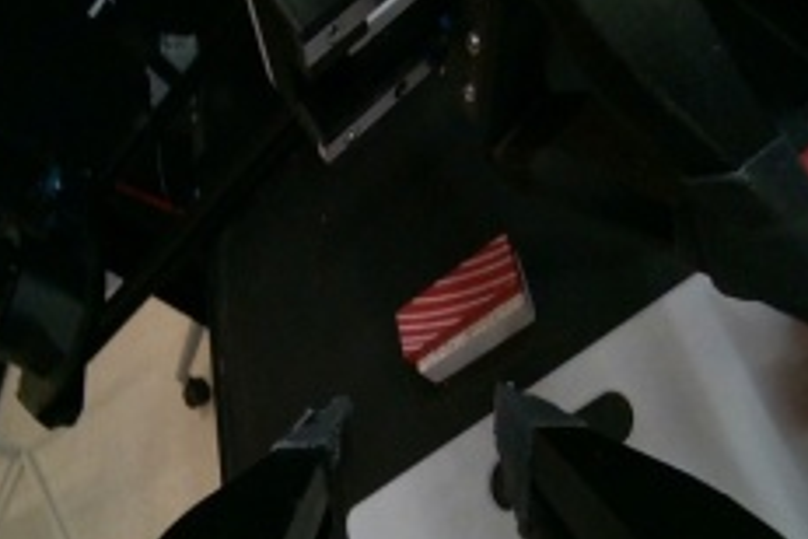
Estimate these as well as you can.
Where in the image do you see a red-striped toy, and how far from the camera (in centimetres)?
<463, 302>, 31.0 cm

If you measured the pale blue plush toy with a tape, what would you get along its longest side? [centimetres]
This image doesn't seem to have a pale blue plush toy in it.

